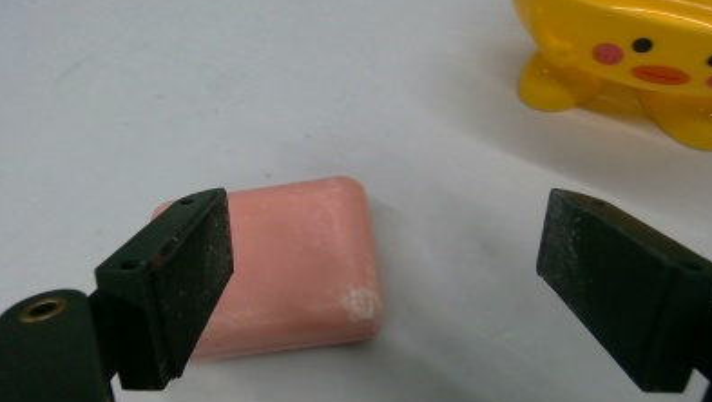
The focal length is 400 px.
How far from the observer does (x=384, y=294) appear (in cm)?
14.2

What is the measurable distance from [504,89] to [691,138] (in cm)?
7.6

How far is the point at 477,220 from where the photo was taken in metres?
0.153

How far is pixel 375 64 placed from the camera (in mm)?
206

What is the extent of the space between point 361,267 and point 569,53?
0.110 m

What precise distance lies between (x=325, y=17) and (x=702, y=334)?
0.225 metres

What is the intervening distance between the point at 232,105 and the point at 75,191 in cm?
8.4

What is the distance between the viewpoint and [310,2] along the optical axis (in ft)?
0.789

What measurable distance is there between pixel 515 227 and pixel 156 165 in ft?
0.529

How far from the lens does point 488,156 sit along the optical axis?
0.169 m

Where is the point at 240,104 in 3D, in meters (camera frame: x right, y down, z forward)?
(-0.059, -0.050, 0.201)

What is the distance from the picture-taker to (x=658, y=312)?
0.066 metres

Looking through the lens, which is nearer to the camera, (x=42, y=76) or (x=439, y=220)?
(x=439, y=220)

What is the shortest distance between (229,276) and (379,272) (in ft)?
0.209

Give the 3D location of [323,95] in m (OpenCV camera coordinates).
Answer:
(-0.016, -0.053, 0.197)

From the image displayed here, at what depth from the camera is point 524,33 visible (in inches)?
8.15

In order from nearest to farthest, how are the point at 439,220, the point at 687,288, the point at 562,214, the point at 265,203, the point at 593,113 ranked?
the point at 687,288, the point at 562,214, the point at 265,203, the point at 439,220, the point at 593,113

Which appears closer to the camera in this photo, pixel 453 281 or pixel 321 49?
pixel 453 281

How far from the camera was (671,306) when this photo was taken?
2.51 inches

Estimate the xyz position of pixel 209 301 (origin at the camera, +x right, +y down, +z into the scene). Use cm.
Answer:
(-3.1, 2.1, 8.3)

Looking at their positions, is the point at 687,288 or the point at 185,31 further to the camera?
the point at 185,31

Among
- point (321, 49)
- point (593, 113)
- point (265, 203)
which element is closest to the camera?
point (265, 203)

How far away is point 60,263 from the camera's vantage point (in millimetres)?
163
